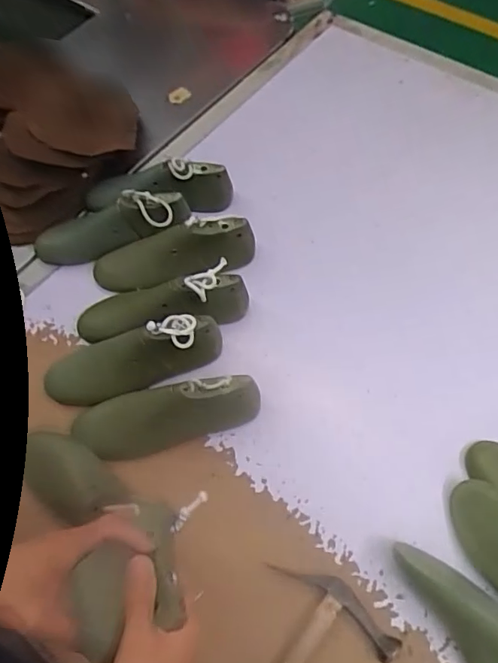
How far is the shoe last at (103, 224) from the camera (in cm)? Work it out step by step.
Edge pixels: (37, 257), (181, 195)
True size ≈ 23.4 cm
Size in pixels = √((181 − 37)² + (257 − 195)²) = 157 px
Focal length ≈ 530 px
Depth = focal length × true size ÷ size in pixels = 530 × 23.4 ÷ 157 = 79.0 cm
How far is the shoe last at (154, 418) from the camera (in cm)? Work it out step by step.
Edge pixels: (72, 436), (259, 392)
True size ≈ 24.2 cm
Size in pixels = √((259 − 72)² + (436 − 392)²) = 192 px
Depth = focal length × true size ÷ size in pixels = 530 × 24.2 ÷ 192 = 66.8 cm
